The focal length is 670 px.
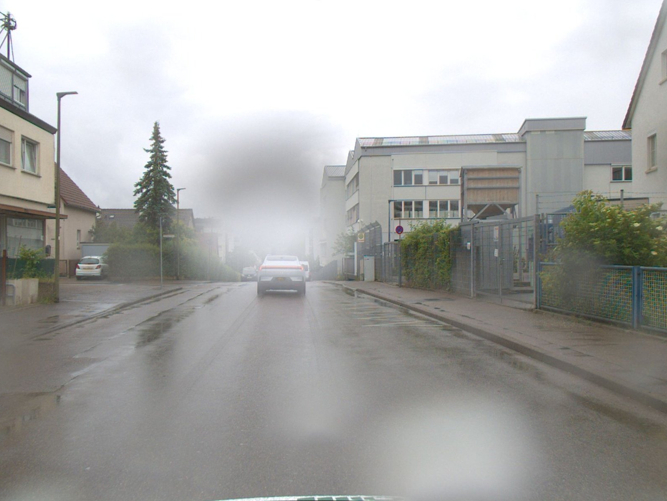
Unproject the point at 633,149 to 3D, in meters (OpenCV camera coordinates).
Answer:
(13.82, -4.44, 31.40)

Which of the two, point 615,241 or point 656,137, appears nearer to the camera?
point 615,241

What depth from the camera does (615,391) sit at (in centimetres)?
773

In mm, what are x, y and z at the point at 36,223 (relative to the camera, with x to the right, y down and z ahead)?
(-13282, -1118, 29714)

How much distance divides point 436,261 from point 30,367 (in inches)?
742

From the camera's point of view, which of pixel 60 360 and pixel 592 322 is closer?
pixel 60 360

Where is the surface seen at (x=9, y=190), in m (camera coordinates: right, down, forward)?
(-12.36, -2.19, 25.33)

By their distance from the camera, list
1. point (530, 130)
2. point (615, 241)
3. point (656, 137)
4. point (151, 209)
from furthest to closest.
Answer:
point (530, 130) → point (151, 209) → point (656, 137) → point (615, 241)

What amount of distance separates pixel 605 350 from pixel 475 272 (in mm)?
11477

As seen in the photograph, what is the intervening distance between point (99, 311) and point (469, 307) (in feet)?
33.4

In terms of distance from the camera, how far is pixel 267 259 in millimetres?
27117

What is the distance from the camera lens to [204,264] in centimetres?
5835

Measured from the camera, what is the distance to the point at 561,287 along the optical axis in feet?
48.0

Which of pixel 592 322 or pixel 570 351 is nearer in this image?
pixel 570 351

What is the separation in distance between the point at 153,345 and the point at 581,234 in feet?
27.7

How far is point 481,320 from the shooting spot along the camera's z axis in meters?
14.6

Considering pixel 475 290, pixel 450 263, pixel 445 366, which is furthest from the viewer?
pixel 450 263

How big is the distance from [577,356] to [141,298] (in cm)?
1691

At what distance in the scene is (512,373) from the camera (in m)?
8.78

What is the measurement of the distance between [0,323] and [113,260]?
1206 inches

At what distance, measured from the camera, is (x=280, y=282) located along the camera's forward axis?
2602 cm

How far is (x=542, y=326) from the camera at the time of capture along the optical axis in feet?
43.0

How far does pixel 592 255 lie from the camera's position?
43.3ft
